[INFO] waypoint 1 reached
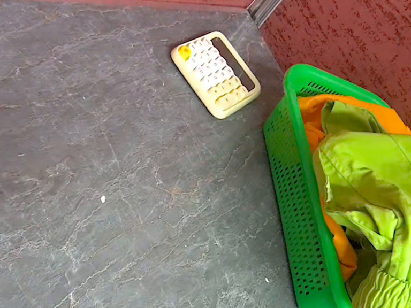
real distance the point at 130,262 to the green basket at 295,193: 24.0 centimetres.
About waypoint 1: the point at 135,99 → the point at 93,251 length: 20.9 centimetres.
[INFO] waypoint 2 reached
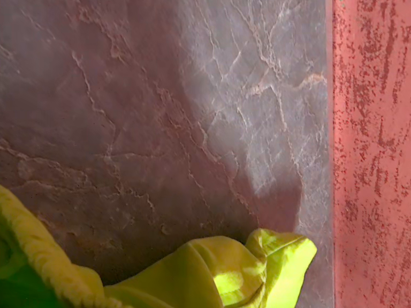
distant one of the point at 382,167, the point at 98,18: The point at 382,167.
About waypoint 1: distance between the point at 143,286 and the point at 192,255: 7.5 centimetres.
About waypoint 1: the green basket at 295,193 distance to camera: 50.0 centimetres.
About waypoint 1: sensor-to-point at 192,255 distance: 42.7 centimetres.
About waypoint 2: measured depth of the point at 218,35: 23.2 centimetres.
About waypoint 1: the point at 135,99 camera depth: 48.8 centimetres.
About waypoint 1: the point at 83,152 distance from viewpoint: 40.6 centimetres.
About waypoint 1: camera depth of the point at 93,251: 35.8 centimetres.
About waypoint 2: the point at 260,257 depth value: 34.1 centimetres.
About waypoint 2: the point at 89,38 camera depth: 16.7 centimetres.
